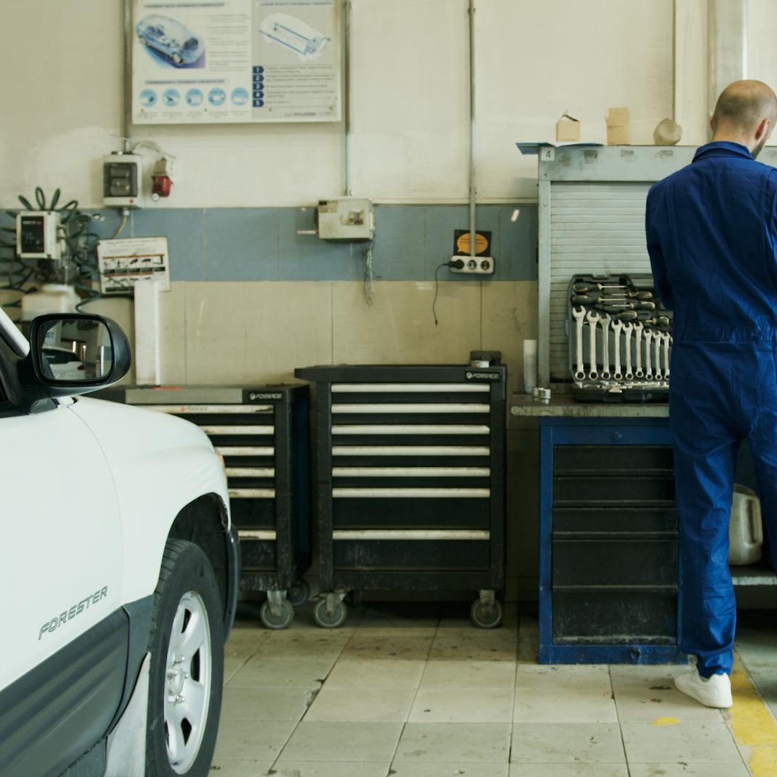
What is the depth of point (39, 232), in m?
3.46
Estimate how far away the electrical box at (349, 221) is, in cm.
342.4
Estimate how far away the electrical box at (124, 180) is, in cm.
347.5
